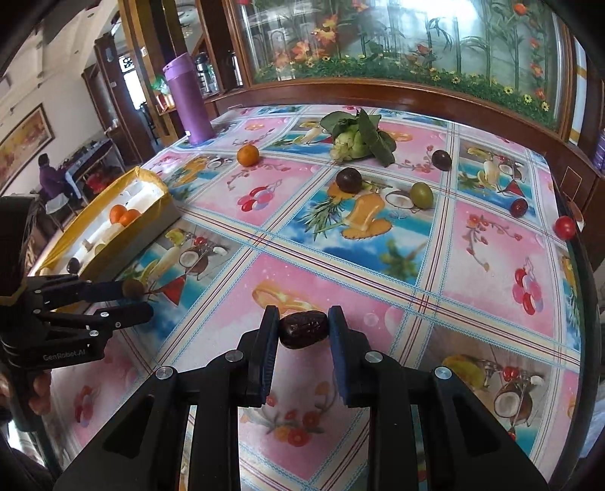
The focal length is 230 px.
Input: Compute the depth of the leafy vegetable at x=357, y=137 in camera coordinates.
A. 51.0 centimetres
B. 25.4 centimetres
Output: B. 25.4 centimetres
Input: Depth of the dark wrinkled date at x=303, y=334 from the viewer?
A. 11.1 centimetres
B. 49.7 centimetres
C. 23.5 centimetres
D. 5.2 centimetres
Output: A. 11.1 centimetres
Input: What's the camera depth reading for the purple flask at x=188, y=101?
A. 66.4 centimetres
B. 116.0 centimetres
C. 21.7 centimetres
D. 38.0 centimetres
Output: D. 38.0 centimetres
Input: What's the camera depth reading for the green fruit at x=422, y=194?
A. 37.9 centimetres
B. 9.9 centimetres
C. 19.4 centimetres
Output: C. 19.4 centimetres
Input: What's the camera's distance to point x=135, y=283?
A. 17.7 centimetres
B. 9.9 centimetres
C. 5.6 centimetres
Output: A. 17.7 centimetres
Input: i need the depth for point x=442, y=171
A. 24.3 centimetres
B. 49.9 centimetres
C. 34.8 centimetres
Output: A. 24.3 centimetres
